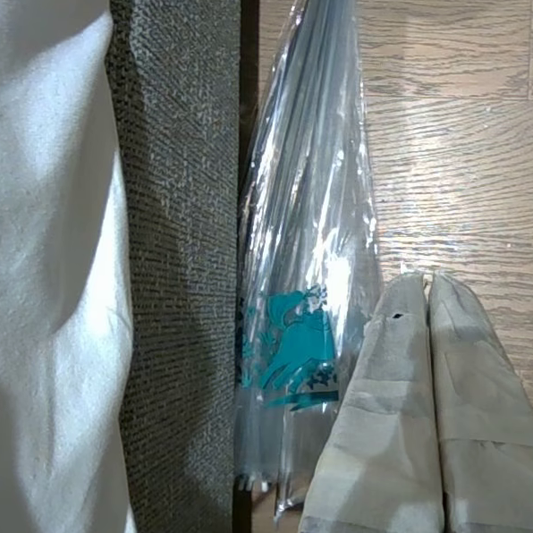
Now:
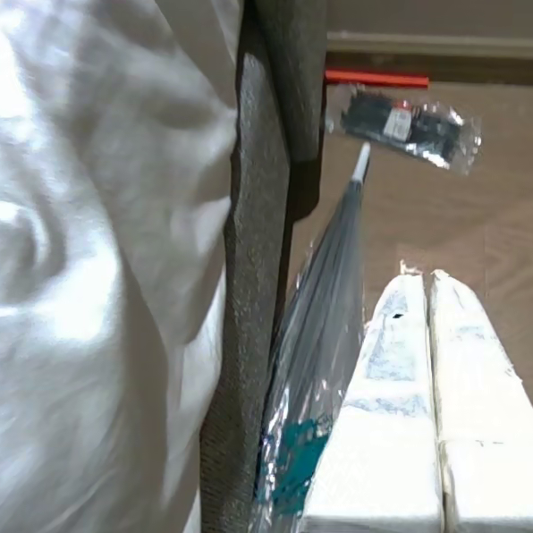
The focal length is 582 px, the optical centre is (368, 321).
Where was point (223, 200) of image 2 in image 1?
[91, 27]
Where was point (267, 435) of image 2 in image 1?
[248, 308]
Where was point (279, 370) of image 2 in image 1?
[256, 219]
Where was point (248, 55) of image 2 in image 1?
out of view
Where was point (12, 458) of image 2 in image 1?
out of view
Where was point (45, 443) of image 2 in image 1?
out of view
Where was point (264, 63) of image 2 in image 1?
out of view
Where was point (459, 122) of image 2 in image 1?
out of view
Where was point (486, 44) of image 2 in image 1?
out of view
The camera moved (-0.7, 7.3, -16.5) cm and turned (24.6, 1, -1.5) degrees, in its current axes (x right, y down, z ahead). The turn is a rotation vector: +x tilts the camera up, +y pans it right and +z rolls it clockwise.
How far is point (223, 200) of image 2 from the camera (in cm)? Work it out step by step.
Match in image 1: (91, 27)
Lens distortion: small
Corrected for the turn = (91, 27) rotated by (-24.6, -1, 1.5) degrees = (113, 291)
Shift in x = 113 - 223 = -110 px
Pixels from centre = 113 - 368 = -255 px
Depth = (focal length · move right - pixels from centre · move ahead) / shift = (582 · (-0.7) - (-255) · (-16.5)) / (-110) = (-407.4 - 4207.5) / (-110) = -4614.9 / (-110) = 42.0 cm
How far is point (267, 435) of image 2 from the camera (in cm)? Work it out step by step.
Match in image 1: (248, 308)
Lens distortion: small
Corrected for the turn = (248, 308) rotated by (-24.6, -1, 1.5) degrees = (223, 569)
Shift in y = 569 - 435 = 134 px
Pixels from centre = 569 - 321 = 248 px
Depth = (focal length · move down - pixels from centre · move ahead) / shift = (582 · 7.3 - 248 · (-16.5)) / 134 = (4248.6 - (-4092)) / 134 = 8340.6 / 134 = 62.2 cm
